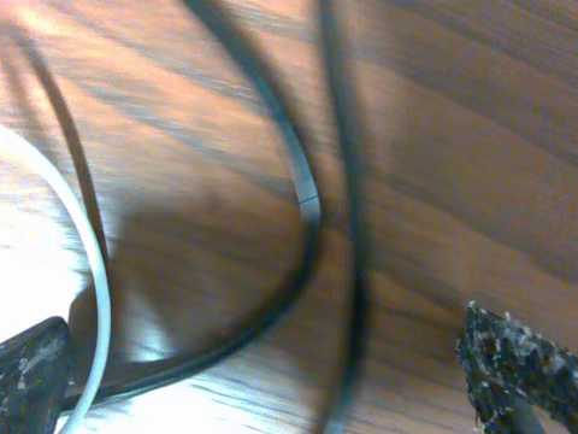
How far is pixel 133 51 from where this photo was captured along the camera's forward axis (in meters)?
0.089

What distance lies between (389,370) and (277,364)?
0.092ft

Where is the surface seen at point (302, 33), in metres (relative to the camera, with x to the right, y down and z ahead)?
(0.003, -0.043, 0.091)

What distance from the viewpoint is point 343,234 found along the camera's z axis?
96mm

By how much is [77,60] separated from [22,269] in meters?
0.053

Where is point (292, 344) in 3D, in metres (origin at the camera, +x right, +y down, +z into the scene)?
(0.001, 0.031, 0.097)

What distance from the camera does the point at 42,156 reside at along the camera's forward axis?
8.9 centimetres

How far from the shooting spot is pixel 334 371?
0.099 metres

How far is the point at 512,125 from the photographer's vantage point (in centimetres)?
9.7

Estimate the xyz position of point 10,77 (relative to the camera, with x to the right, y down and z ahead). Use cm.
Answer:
(-6.7, -3.3, 8.7)

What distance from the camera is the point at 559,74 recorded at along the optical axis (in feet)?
0.316

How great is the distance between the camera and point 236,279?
0.095 m

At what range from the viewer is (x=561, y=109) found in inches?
3.82

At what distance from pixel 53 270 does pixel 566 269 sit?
0.126 m

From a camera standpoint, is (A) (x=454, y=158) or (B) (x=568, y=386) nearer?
(B) (x=568, y=386)

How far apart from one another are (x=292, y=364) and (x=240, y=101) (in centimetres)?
6.5

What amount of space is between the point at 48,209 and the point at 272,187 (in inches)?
2.16

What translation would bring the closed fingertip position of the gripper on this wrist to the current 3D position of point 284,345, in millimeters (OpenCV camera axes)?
(7, -3, 3)

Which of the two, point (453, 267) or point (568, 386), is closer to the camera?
point (568, 386)

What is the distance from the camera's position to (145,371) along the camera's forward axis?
9.5 cm

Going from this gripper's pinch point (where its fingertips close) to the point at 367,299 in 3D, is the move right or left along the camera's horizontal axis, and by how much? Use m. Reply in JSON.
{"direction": "right", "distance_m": 0.027}

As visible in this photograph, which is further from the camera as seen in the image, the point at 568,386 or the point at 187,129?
the point at 187,129

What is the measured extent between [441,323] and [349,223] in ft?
0.111

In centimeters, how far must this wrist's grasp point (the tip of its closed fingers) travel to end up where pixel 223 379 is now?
1.1
